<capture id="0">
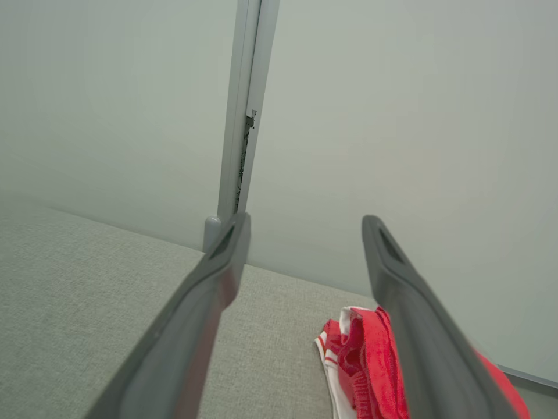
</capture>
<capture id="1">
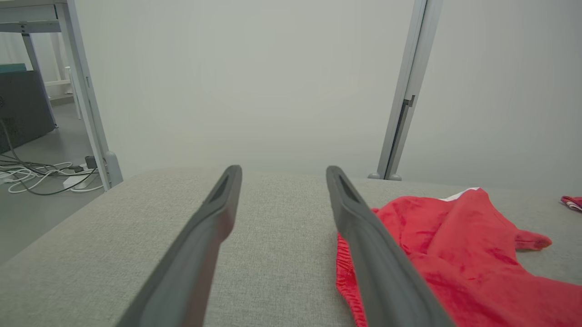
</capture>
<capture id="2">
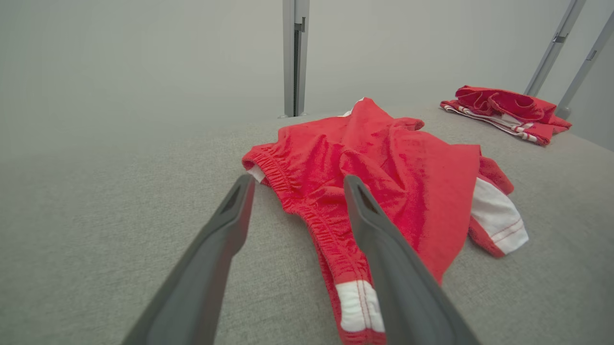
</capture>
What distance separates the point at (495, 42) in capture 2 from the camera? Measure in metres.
I'd estimate 0.809 m.
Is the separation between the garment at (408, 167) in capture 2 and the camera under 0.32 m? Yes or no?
yes
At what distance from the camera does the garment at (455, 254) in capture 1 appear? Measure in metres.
Depth: 0.242 m.
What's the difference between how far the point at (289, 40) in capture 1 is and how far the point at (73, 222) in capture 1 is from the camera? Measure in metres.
About 0.319 m.
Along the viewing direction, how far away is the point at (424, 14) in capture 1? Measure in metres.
Somewhere near 0.580 m.
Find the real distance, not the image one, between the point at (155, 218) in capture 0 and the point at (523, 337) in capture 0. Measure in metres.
It comes to 0.945 m.
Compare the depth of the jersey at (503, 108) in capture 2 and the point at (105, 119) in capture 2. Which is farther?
The point at (105, 119) in capture 2 is the farther one.
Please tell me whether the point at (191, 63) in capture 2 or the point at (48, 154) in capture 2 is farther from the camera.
The point at (191, 63) in capture 2 is the farther one.
